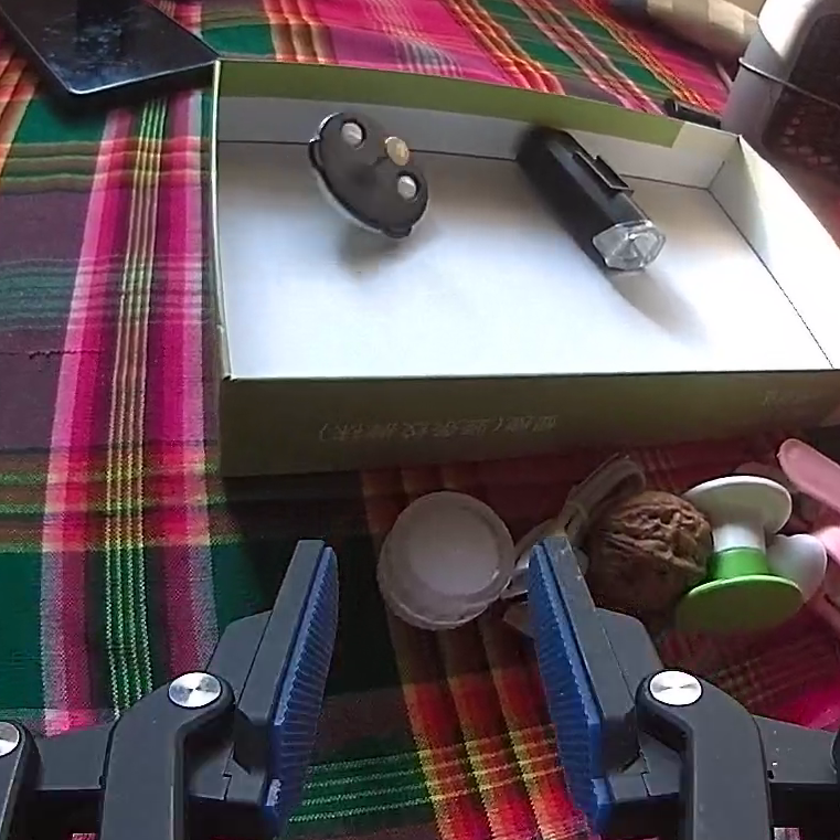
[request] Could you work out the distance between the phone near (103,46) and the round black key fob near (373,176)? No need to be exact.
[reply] roughly 6 inches
